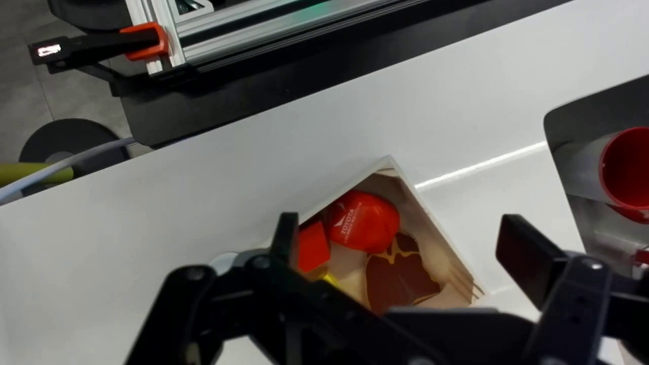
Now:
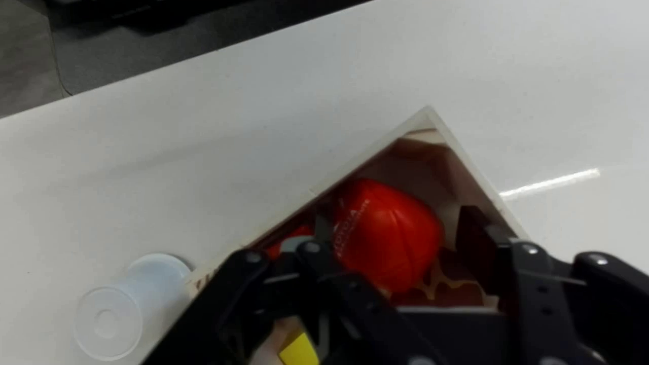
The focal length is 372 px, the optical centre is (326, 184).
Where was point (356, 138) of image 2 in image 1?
[350, 168]
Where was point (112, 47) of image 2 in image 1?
[169, 107]
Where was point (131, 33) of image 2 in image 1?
[182, 97]
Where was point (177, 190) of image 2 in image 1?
[236, 209]
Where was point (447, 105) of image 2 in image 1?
[405, 144]
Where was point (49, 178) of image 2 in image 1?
[146, 207]
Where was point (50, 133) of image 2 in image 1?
[143, 176]
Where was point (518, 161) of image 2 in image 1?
[450, 176]
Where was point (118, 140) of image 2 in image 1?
[192, 179]
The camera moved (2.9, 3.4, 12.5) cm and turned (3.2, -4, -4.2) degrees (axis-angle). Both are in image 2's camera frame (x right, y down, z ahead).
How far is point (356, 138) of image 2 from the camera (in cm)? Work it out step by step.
Same point in image 1: (350, 168)
Lens distortion: small
Without the rotation = (350, 168) rotated by (-3.2, 4, 4.2) degrees = (377, 192)
Shift in y = 192 - 138 = 54 px
Pixels from centre = 192 - 184 = 8 px
Depth = (focal length * move down - pixels from centre * move ahead) / shift = (372 * 3.4 - 8 * 12.5) / 54 = (1264.8 - 100) / 54 = 1164.8 / 54 = 21.6 cm
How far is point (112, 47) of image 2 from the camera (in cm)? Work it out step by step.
Same point in image 1: (169, 107)
Lens distortion: small
Without the rotation = (169, 107) rotated by (-3.2, 4, 4.2) degrees = (205, 120)
Shift in x = 205 - 112 = 93 px
Pixels from centre = 205 - 326 = -121 px
Depth = (focal length * move right - pixels from centre * move ahead) / shift = (372 * 2.9 - (-121) * 12.5) / 93 = (1078.8 - (-1512.5)) / 93 = 2591.3 / 93 = 27.9 cm
